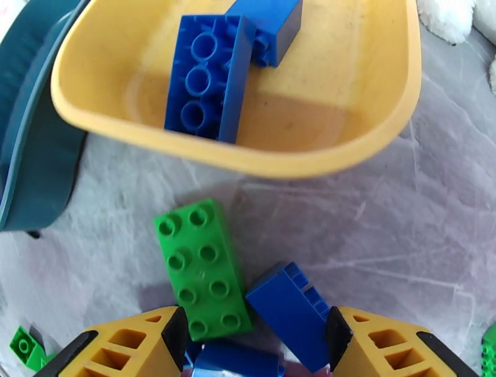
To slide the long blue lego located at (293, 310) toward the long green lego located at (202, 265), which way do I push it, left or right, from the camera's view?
left

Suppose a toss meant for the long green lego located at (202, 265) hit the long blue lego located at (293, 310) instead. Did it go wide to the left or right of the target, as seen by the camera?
right

